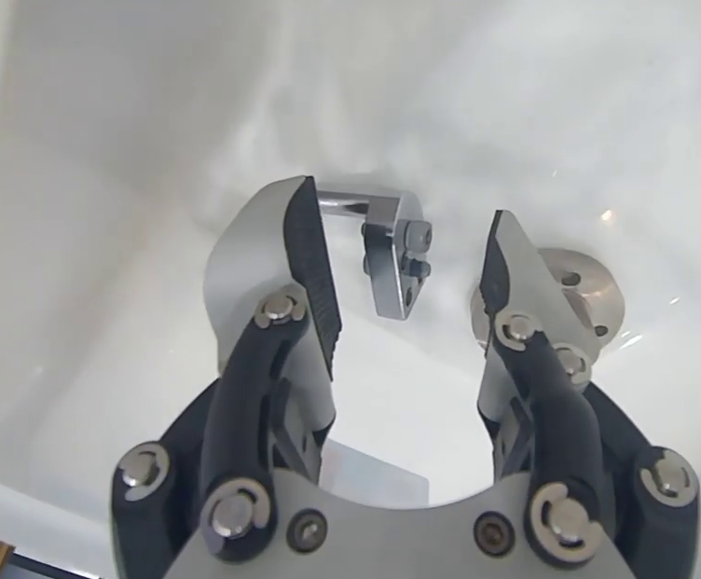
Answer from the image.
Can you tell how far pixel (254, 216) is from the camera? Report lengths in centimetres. 11.0 cm.
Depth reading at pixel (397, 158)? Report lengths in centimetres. 13.6 cm.
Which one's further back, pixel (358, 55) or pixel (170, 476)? Pixel (358, 55).
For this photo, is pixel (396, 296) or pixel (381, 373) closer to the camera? Pixel (396, 296).
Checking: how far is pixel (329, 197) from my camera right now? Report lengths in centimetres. 14.0 cm.
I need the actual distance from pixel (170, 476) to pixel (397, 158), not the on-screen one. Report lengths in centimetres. 10.2 cm.
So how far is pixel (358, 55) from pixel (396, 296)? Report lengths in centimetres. 7.2 cm.
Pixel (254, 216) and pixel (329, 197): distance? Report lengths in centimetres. 3.6 cm.
